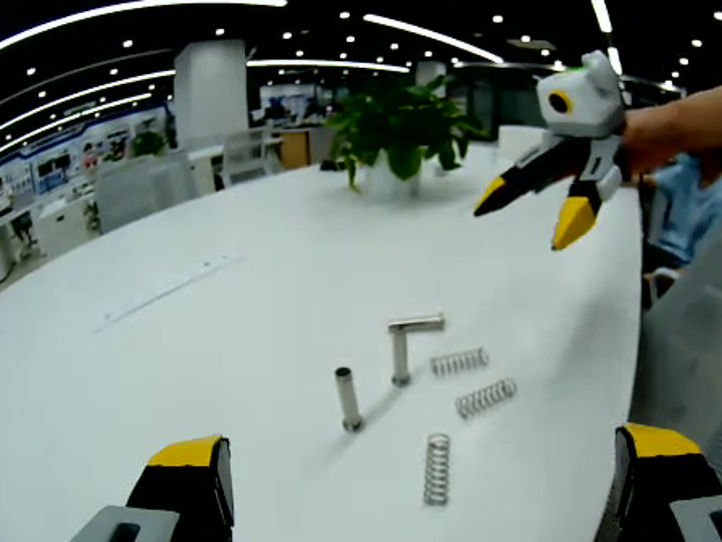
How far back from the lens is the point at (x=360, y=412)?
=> Around 26.2 cm.
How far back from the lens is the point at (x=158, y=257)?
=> Around 60.3 cm.
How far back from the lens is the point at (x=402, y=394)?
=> Around 27.6 cm.
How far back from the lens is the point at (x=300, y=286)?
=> Around 45.8 cm.
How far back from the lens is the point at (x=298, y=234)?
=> Around 63.4 cm.
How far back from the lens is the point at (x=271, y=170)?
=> Around 308.5 cm.
